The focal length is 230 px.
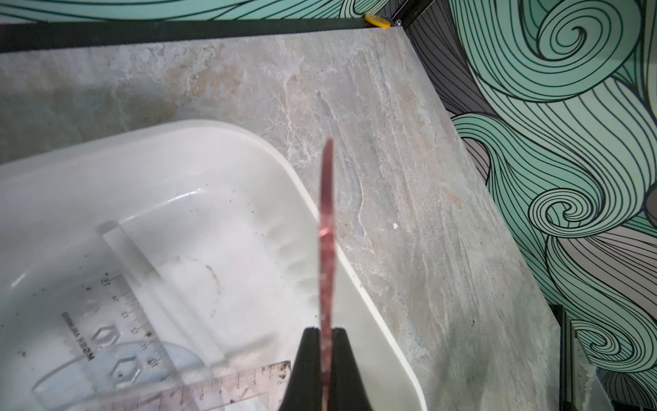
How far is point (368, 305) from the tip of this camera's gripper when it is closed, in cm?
6.2

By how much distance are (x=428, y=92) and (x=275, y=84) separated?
1.126 ft

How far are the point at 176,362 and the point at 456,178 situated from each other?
463 millimetres

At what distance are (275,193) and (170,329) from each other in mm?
102

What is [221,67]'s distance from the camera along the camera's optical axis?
0.689 ft

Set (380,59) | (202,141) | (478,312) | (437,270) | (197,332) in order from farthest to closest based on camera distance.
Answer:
(380,59) → (478,312) → (437,270) → (197,332) → (202,141)

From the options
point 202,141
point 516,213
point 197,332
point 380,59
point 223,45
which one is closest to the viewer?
point 202,141

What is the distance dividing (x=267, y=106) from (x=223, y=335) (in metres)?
0.19

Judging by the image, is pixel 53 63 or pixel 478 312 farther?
pixel 478 312

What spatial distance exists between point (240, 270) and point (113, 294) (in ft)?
0.24

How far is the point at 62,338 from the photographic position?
117 mm

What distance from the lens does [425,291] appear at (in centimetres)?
29.3

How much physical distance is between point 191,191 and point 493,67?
0.58m

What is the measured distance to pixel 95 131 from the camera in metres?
0.15

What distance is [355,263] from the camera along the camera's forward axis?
0.787 feet

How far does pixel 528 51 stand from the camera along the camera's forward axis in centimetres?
41.6

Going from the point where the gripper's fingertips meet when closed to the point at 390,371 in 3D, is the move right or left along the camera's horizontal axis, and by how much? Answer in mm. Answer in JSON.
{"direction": "right", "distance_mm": 46}

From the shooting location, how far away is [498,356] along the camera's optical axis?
351mm

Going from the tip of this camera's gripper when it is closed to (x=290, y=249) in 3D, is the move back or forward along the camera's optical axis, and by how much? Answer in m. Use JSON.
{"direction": "forward", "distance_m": 0.086}

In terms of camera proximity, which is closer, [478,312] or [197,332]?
[197,332]

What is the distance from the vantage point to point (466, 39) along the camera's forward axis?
1.508ft

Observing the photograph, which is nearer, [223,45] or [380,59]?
[223,45]

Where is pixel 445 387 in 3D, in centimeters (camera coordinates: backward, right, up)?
(-26.8, 14.2, -19.5)

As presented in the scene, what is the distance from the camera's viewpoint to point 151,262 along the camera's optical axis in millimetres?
146

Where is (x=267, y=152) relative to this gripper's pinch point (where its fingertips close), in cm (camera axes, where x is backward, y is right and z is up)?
(-4.2, -3.4, 8.2)

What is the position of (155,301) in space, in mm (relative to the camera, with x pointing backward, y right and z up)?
(-142, -104, -53)

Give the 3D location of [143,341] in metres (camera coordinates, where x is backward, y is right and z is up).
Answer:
(-0.134, -0.105, -0.072)
